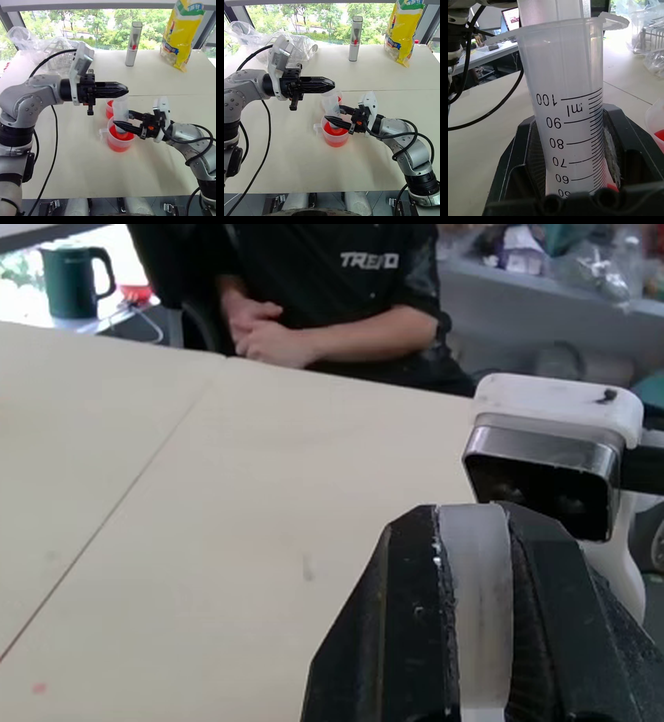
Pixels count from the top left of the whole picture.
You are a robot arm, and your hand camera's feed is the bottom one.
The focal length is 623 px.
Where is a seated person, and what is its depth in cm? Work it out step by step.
Pixel: (318, 248)
Edge pixels: (205, 286), (438, 231)
Apparent size = sqrt((438 - 205)**2 + (286 - 231)**2) = 239 px
Physical size ~ 40.6 cm
Distance from the camera = focal length * physical size / apparent size = 623 * 40.6 / 239 = 105.8 cm
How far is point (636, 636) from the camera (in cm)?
7.1
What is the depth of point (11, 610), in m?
0.354
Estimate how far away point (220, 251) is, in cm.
101.2
